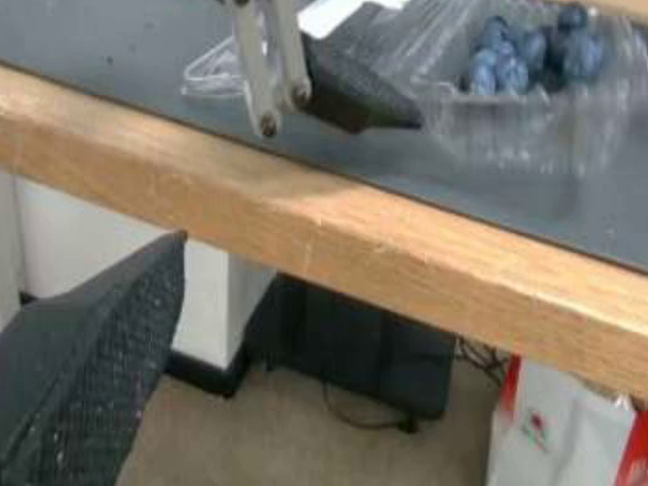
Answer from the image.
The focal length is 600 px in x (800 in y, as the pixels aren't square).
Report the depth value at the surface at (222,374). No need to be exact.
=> 122 cm.
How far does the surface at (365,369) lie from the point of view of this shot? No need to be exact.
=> 123 cm.
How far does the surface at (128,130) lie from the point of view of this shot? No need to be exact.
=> 26 cm.
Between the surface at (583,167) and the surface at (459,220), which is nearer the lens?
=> The surface at (459,220).
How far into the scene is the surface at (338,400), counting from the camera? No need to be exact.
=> 125 cm.
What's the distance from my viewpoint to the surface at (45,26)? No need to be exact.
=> 33 cm.
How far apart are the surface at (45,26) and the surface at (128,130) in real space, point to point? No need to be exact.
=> 11 cm.
